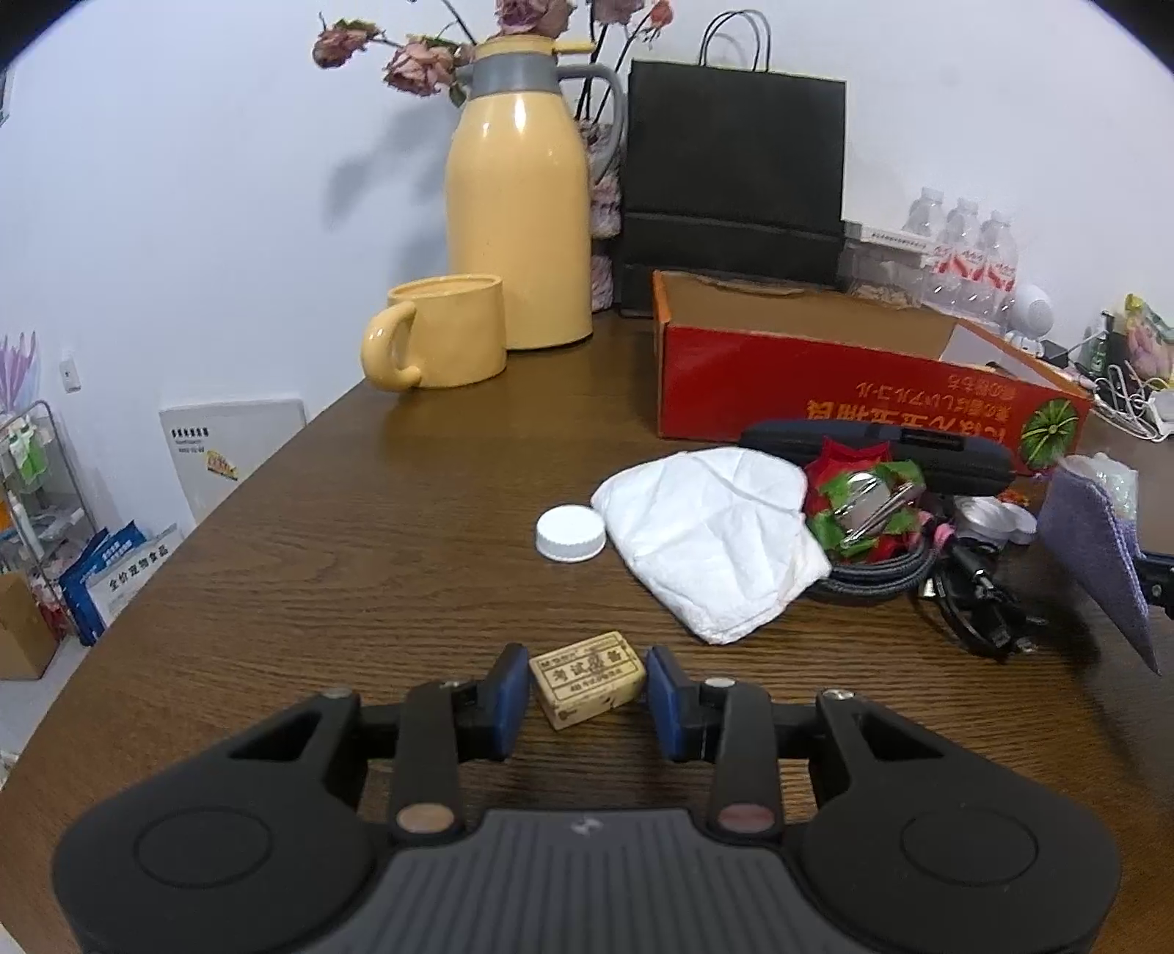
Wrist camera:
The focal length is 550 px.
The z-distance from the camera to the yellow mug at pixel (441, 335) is 15.3 in.
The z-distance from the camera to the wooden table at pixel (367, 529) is 10.0 in.
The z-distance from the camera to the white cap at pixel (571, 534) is 9.1 in.
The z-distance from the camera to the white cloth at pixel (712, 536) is 8.4 in.
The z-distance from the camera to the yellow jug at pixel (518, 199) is 16.3 in.
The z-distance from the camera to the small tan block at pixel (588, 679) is 6.3 in.
